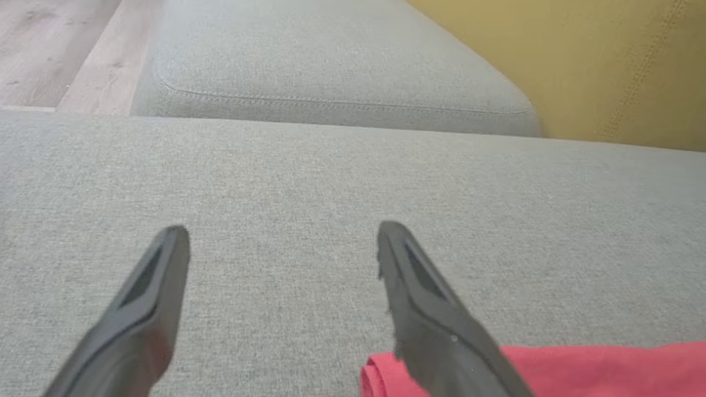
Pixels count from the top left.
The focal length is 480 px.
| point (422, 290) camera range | 8.8 cm |
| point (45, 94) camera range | 115.7 cm |
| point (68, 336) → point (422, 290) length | 18.3 cm |
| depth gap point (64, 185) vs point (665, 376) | 5.8 cm |
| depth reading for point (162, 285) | 8.2 cm |
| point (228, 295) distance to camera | 23.5 cm |
